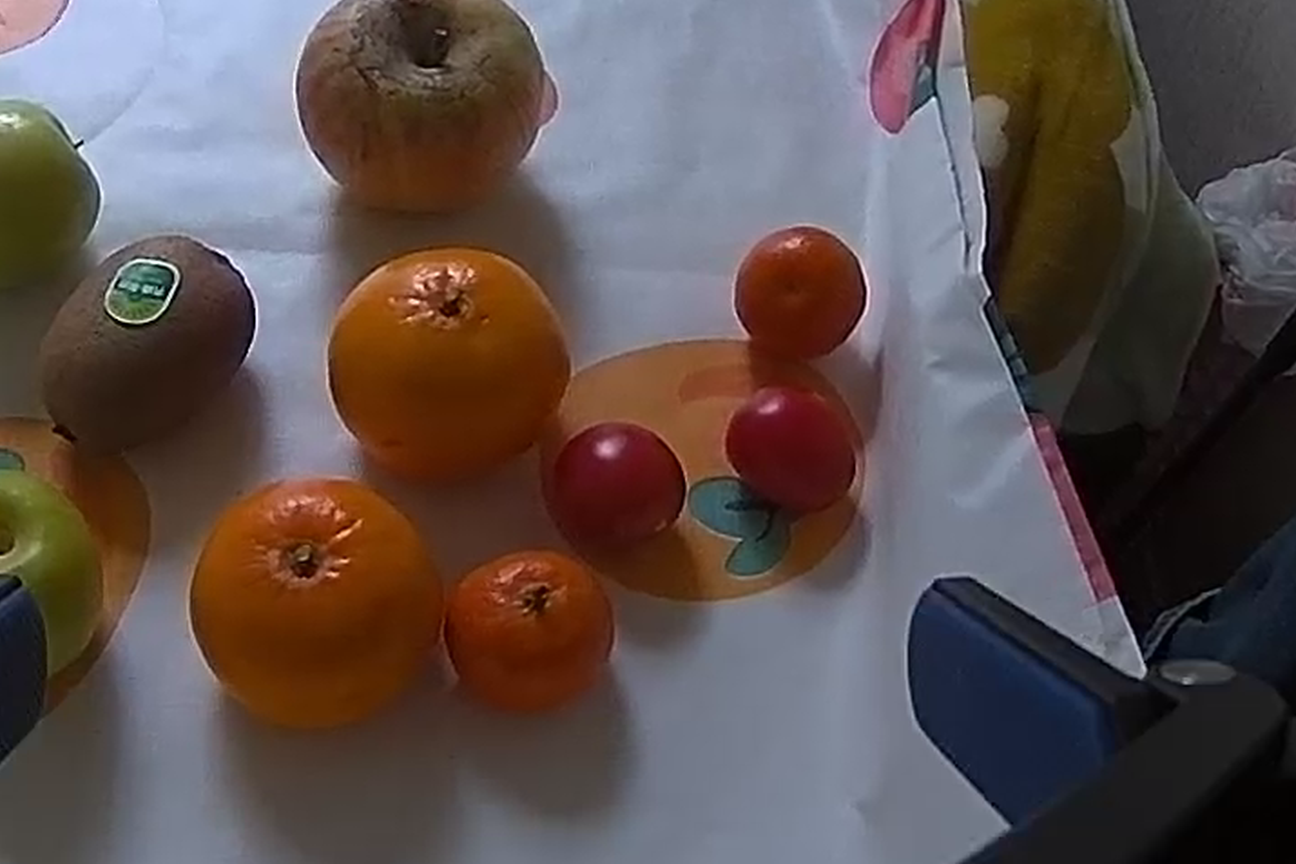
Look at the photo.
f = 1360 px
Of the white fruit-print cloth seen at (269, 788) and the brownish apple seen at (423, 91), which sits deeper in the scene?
Ranking the white fruit-print cloth seen at (269, 788) and the brownish apple seen at (423, 91) by depth, the farther comes out as the brownish apple.
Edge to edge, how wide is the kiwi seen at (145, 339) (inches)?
A gripper closing on the kiwi seen at (145, 339) needs an opening of about 2.5 inches.
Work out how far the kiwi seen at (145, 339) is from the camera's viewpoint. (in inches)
The kiwi seen at (145, 339) sits 13.5 inches from the camera.
